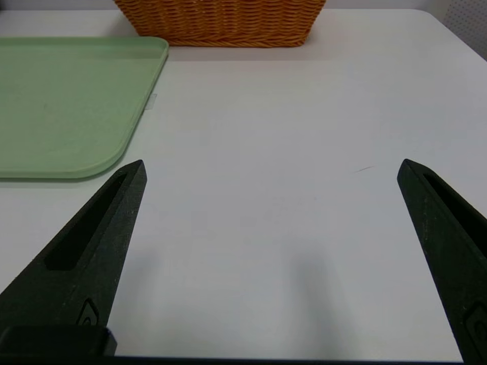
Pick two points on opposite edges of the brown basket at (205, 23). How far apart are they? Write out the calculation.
Actual size ≈ 23.2 cm
Edges: (132, 23), (312, 23)
Size in pixels = 312 - 132 = 180 px
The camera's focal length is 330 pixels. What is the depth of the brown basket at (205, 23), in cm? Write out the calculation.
Distance from the camera = focal length * actual size / size in pixels = 330 * 23.2 / 180 = 42.5 cm
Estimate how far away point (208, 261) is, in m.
0.20
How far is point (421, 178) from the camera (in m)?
0.11
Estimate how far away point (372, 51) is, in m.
0.44
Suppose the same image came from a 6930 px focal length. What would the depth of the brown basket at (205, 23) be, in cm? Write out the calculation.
Distance from the camera = focal length * actual size / size in pixels = 6930 * 23.2 / 180 = 893.2 cm
